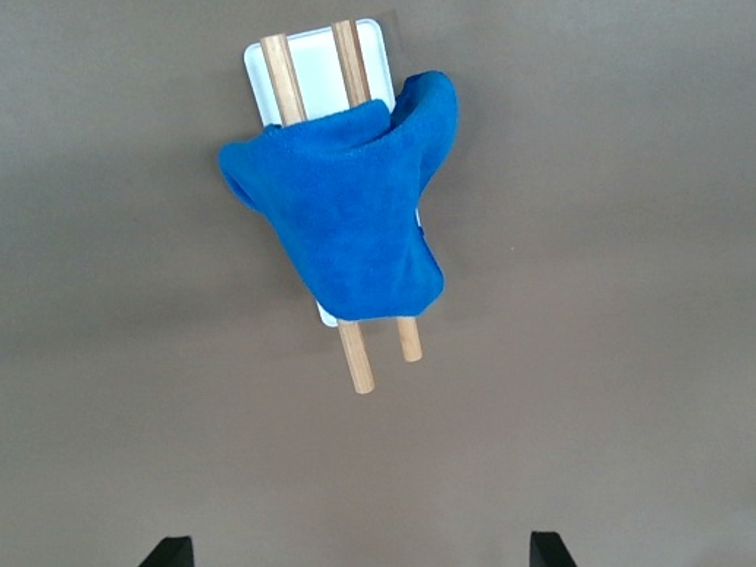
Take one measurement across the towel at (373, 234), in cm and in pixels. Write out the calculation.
Physical span ~ 14.2 cm
Edges: (332, 114), (401, 314)
Span in the image = sqrt((401 - 332)**2 + (314 - 114)**2) = 212 px
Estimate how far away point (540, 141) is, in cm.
48.0
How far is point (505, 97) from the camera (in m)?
0.46
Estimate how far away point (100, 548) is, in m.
0.61
